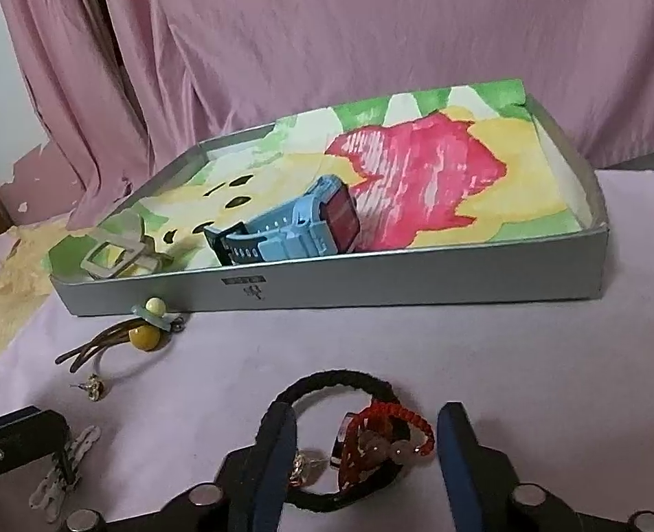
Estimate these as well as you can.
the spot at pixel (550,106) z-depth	82.4 centimeters.
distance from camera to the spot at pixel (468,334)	16.7 centimeters.
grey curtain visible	Nope.
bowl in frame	Nope.
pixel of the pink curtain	(393,16)
